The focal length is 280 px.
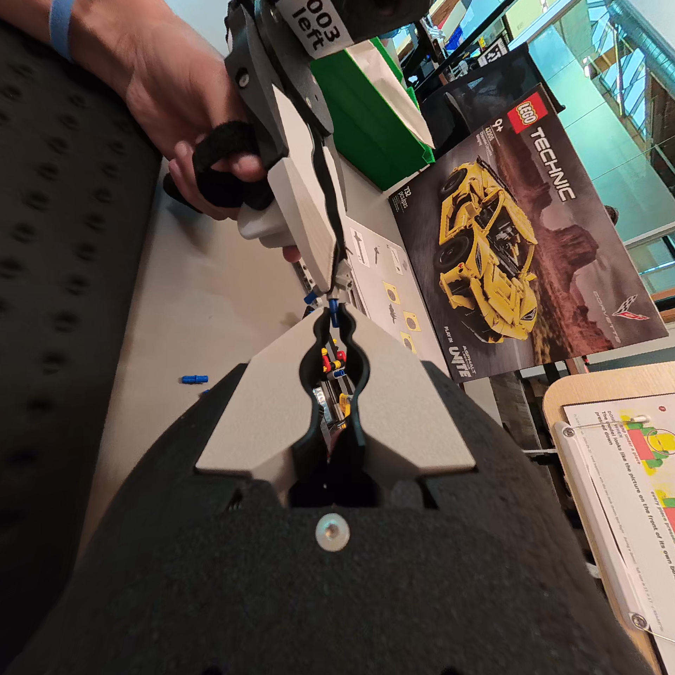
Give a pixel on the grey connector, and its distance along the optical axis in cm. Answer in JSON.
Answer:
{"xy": [342, 279], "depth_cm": 14.7}

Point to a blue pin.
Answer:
(333, 317)

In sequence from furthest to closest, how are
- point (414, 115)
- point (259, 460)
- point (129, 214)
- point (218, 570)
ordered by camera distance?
point (414, 115) > point (129, 214) > point (259, 460) > point (218, 570)

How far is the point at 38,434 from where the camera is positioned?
0.403ft

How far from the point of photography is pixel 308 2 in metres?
0.15

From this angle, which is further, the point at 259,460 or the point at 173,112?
the point at 173,112

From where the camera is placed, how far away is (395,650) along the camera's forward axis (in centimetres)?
3.8

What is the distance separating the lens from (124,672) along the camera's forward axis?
36 millimetres

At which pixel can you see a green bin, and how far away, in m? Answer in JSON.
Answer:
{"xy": [365, 120], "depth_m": 0.423}

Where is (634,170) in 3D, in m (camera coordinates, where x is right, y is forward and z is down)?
(3.490, 3.329, -1.965)

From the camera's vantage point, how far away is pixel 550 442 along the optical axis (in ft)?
9.27

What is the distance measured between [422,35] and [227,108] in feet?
5.21

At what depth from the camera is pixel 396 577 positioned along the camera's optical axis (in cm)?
4.4

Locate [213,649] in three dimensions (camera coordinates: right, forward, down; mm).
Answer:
(-17, 38, 42)

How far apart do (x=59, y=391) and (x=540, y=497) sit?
0.614ft

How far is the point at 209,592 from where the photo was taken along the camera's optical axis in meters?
0.04

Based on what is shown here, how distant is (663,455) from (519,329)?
21.4 centimetres

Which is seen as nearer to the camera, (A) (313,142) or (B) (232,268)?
(A) (313,142)

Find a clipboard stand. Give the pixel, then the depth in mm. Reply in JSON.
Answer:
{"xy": [621, 475], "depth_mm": 350}

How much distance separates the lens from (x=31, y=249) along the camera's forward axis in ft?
0.46

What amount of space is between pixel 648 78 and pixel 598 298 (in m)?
5.69
